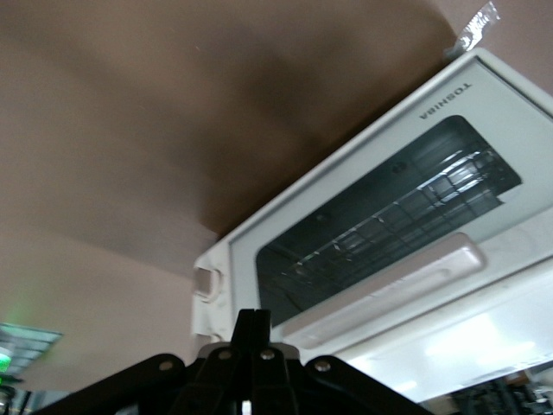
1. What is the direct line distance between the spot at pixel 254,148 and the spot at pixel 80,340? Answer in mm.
Straight line: 502 millimeters.
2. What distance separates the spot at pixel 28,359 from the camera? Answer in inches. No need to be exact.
24 inches or so.
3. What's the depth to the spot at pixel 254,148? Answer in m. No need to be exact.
Roughly 0.34 meters.
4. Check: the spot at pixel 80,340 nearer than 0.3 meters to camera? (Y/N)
N.
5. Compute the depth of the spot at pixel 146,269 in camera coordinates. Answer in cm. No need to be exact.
46 centimeters or so.
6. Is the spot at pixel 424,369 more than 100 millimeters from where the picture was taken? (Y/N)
Y.
